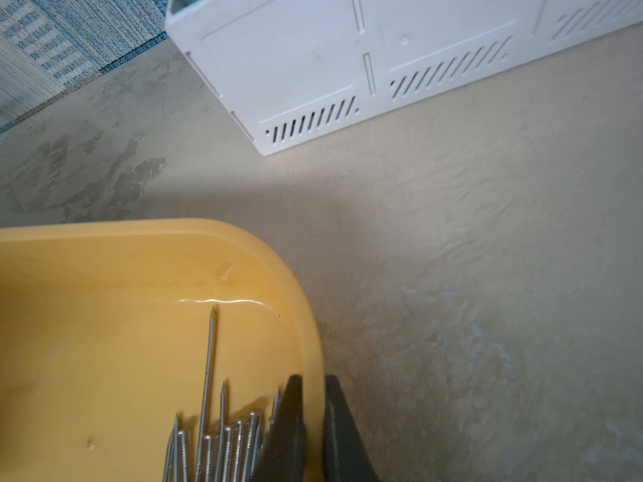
Given 20 centimetres, is the surface at (476, 116) nearer the camera than that? (Y/N) -> Y
Is the surface at (624, 464) less than 4 centimetres from the camera? (Y/N) -> N
How much distance separates the camera from the surface at (104, 184)? Measure in centimetres. Say it as you would aloud. -> twenty-five centimetres
Taking depth into account, what's the distance between the surface at (451, 354) and the surface at (87, 423)? Measure in centimetres. Say it as you would aloud. -> twenty centimetres
Give me the depth of the surface at (87, 423). Measure in centimetres. Say it as you would aloud. -> fifteen centimetres
